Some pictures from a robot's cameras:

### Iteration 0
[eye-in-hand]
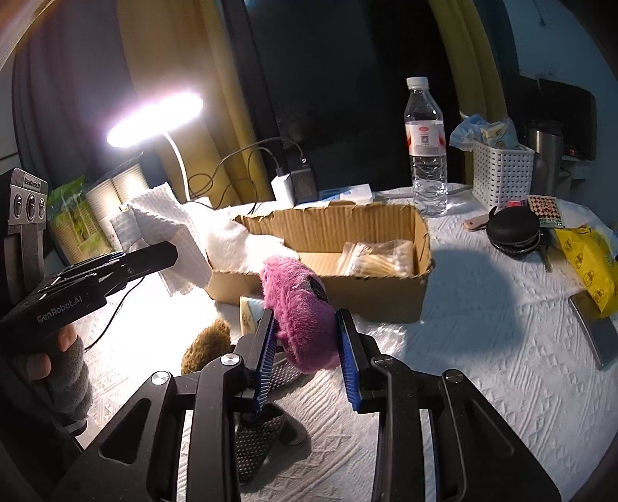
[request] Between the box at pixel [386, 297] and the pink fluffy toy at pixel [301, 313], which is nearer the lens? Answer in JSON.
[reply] {"estimate": "pink fluffy toy"}
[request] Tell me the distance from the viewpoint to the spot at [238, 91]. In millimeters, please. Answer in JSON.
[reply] {"estimate_mm": 502}
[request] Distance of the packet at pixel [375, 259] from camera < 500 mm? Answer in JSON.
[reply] {"estimate": true}

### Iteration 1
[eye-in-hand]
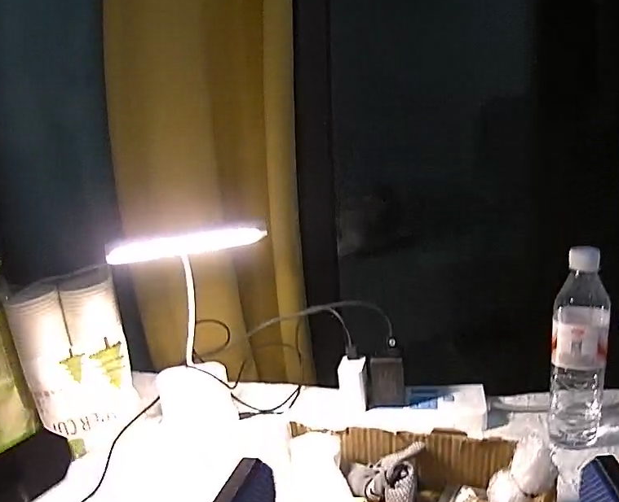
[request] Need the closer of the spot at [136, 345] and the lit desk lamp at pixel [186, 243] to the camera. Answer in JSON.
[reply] {"estimate": "lit desk lamp at pixel [186, 243]"}
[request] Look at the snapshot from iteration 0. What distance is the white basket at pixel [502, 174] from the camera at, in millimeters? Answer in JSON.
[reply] {"estimate_mm": 269}
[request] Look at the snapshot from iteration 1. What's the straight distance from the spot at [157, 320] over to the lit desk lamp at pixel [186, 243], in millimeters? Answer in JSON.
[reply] {"estimate_mm": 368}
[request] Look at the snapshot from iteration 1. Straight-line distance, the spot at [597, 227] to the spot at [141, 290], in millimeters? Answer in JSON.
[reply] {"estimate_mm": 924}
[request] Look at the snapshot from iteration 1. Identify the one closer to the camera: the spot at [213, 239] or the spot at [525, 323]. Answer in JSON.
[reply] {"estimate": "spot at [213, 239]"}
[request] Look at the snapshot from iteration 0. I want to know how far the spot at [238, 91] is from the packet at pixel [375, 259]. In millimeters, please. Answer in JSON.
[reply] {"estimate_mm": 558}
